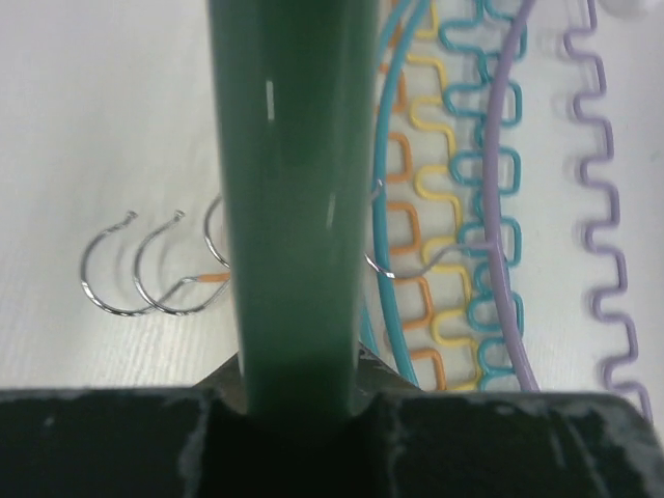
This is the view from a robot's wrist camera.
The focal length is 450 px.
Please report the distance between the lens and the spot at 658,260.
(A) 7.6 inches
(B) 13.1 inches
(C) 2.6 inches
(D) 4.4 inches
B
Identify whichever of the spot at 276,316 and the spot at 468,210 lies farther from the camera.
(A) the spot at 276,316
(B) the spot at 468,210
B
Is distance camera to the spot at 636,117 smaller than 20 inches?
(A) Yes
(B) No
A
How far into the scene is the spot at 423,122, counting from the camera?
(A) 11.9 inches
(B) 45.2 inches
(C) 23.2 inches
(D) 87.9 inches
A
